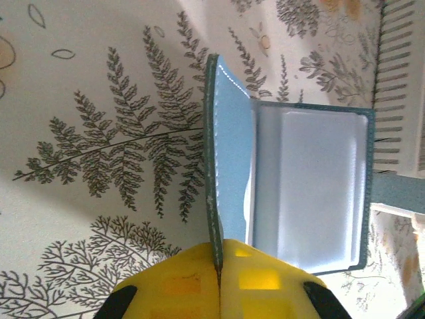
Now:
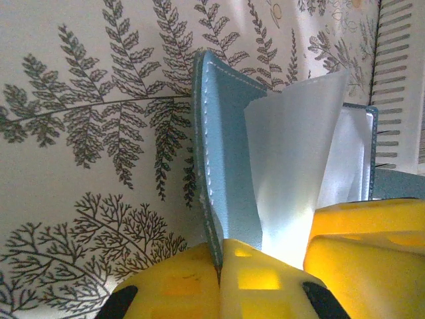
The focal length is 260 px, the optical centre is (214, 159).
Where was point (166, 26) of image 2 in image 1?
[160, 76]
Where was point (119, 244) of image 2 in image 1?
[126, 255]
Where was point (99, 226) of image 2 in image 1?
[109, 241]
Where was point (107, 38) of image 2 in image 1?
[111, 95]
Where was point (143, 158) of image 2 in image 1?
[144, 185]
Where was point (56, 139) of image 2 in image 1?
[74, 177]
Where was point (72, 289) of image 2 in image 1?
[90, 290]
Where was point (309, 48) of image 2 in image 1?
[300, 69]
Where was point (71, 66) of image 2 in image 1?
[84, 121]
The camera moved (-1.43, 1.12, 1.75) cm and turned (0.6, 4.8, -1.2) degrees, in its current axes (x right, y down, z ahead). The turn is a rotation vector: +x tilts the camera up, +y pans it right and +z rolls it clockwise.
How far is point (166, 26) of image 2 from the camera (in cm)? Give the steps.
Match in image 1: (160, 76)
Lens distortion: small
Without the rotation = (160, 76) rotated by (-0.6, -4.8, 1.2) degrees = (139, 76)
Parallax in y = 76 - 26 = 50 px
Pixels from centre = 76 - 159 = -83 px
Depth = (focal length × move down - pixels from centre × move ahead) / parallax = (260 × 1.12 - (-83) × 1.75) / 50 = (291.2 - (-145.25)) / 50 = 436.45 / 50 = 8.7 cm
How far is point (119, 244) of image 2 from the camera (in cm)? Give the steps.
Match in image 1: (126, 255)
Lens distortion: small
Without the rotation = (126, 255) rotated by (-0.6, -4.8, 1.2) degrees = (98, 259)
Parallax in x = 98 - 119 = -21 px
Pixels from centre = 98 - 214 = -116 px
Depth = (focal length × move right - pixels from centre × move ahead) / parallax = (260 × (-1.43) - (-116) × 1.75) / (-21) = (-371.8 - (-203)) / (-21) = -168.8 / (-21) = 8.0 cm
